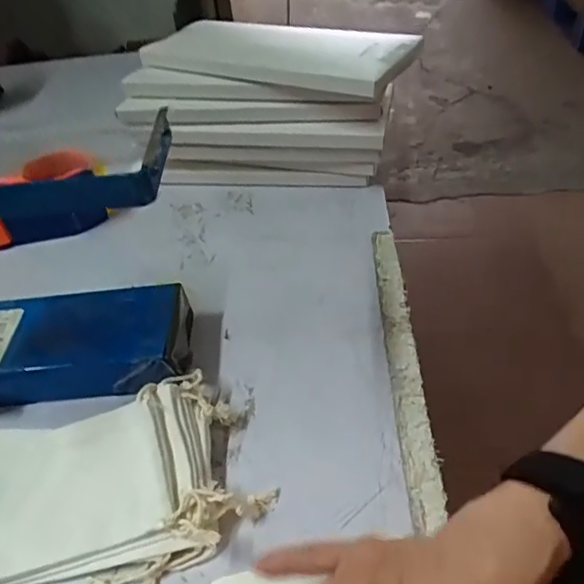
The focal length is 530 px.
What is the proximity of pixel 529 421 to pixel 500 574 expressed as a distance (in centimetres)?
208.9

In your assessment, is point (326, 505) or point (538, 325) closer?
point (326, 505)

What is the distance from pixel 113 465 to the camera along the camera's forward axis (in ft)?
1.155

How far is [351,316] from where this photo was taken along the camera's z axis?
1.491ft

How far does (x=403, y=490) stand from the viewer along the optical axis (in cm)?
34.2

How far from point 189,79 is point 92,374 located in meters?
0.341

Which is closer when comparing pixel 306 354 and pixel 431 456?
pixel 431 456

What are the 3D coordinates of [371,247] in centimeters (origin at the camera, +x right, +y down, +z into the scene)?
(7.7, -4.4, 51.9)

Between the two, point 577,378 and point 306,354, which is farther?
point 577,378

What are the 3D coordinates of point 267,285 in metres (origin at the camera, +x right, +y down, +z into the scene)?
(-0.023, -0.006, 0.490)

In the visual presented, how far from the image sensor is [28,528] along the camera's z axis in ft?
1.115

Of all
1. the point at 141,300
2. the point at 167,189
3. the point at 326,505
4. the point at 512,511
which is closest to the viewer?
the point at 512,511

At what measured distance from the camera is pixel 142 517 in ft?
1.081

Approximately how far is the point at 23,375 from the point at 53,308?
63mm

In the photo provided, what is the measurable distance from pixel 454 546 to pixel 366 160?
1.286ft

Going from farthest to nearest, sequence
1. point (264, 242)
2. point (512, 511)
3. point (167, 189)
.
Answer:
point (167, 189) > point (264, 242) > point (512, 511)

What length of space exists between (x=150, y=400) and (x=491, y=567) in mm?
229

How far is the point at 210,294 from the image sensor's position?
0.489 metres

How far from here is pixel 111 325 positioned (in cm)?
42.0

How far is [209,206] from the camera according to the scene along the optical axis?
0.602 meters

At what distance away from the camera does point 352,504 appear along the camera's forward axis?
0.345 m

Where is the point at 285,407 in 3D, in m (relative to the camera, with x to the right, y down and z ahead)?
(-0.005, 0.087, 0.401)

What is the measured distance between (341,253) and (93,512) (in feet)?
0.997
